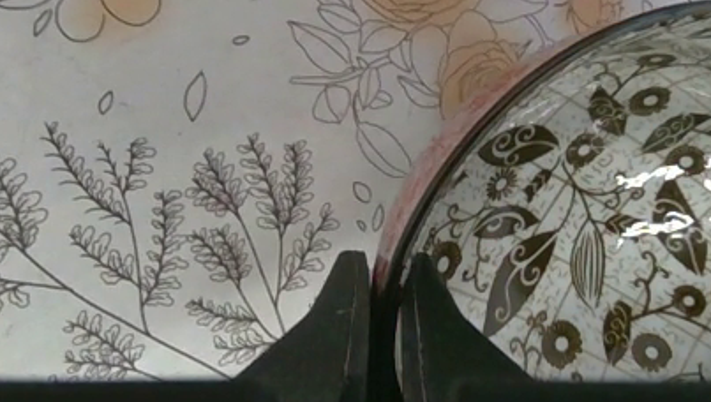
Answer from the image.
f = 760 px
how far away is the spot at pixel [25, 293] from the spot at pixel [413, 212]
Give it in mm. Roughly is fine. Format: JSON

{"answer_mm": 87}

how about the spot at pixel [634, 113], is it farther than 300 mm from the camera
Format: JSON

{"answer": false}

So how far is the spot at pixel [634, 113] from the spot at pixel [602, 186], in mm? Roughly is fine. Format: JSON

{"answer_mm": 19}

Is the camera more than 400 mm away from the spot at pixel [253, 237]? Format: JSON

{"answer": false}

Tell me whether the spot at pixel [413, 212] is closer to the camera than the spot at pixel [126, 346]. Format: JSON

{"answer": true}

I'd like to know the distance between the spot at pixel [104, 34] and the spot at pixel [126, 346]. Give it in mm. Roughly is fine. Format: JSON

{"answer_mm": 68}

